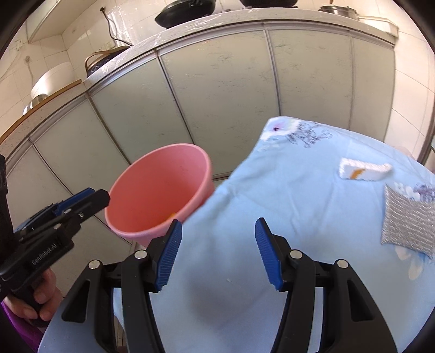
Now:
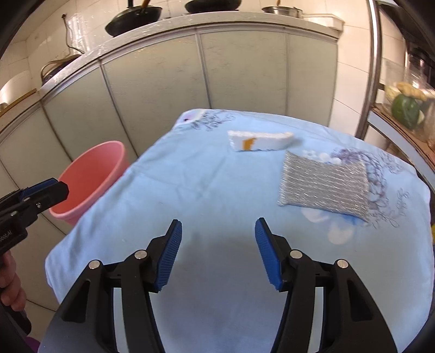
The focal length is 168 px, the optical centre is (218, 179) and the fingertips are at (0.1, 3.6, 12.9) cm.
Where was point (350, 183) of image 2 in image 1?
[427, 223]
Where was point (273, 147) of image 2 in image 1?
[374, 178]
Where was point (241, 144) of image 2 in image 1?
[350, 173]
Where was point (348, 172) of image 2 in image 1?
[427, 211]
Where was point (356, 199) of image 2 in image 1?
[429, 239]
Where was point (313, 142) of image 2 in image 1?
[402, 174]
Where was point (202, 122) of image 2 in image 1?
[298, 136]
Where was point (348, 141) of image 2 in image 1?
[425, 175]
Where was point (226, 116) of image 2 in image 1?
[323, 132]
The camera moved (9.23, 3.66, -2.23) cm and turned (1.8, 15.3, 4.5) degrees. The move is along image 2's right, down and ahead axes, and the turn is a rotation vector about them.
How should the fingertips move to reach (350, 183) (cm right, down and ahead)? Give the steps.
Same point in image 1: (427, 223)
Lens distortion: too large to triangulate
Estimated depth ≈ 16.8 cm
Right of the camera ≈ 17.2 cm
Down from the camera ≈ 0.6 cm
From the fingertips = (right, down, depth) − fingertips = (17.2, 0.6, 16.8) − (0.1, 3.6, 12.9) = (17.1, -3.0, 3.9) cm
If I closed now, would that point be between the fingertips? no
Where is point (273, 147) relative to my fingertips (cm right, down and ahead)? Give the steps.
Same point in image 1: (374, 178)
Lens distortion: too large to triangulate
Estimated depth ≈ 23.8 cm
Right of the camera ≈ 8.4 cm
Down from the camera ≈ -4.8 cm
From the fingertips = (right, down, depth) − fingertips = (8.4, -4.8, 23.8) − (0.1, 3.6, 12.9) = (8.3, -8.4, 10.9) cm
If I closed now, would that point be between the fingertips? no
